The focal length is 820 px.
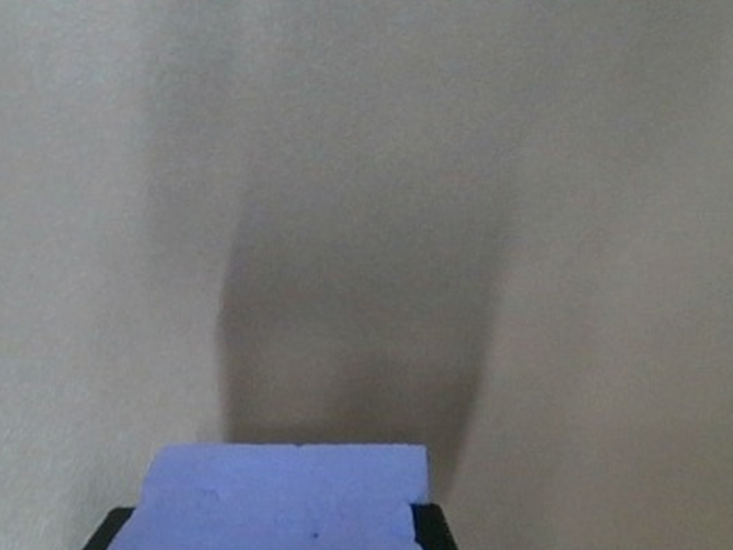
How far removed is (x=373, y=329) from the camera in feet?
0.721

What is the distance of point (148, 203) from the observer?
8.07 inches

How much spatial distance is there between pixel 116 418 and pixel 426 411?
83 millimetres

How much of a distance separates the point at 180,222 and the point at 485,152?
0.081m

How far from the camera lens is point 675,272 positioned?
22.8 cm

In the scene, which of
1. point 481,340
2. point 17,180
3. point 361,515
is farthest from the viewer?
point 481,340

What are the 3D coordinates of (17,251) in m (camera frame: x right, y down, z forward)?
(-0.089, -0.006, 0.203)

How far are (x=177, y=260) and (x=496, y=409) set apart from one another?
0.096 metres

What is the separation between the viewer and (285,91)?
20.4 cm

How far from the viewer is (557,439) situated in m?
0.234

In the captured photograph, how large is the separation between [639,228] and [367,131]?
0.079 meters

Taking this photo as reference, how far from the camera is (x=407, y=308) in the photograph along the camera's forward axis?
0.220 meters

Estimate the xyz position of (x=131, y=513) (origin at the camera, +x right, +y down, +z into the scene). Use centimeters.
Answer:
(-4.4, 4.4, 15.1)

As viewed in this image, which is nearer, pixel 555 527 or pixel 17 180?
pixel 17 180

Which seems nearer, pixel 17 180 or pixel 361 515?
pixel 361 515

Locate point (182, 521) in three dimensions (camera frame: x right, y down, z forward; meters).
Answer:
(-0.033, 0.044, 0.145)

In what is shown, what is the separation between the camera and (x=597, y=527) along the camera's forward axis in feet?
0.789

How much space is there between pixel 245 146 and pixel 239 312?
0.044m

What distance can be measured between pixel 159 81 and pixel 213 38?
1.7cm

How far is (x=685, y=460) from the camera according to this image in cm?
24.0

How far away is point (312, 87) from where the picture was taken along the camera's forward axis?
205 millimetres

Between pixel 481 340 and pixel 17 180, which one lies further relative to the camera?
pixel 481 340

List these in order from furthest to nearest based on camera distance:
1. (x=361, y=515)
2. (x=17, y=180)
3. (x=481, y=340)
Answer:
(x=481, y=340)
(x=17, y=180)
(x=361, y=515)
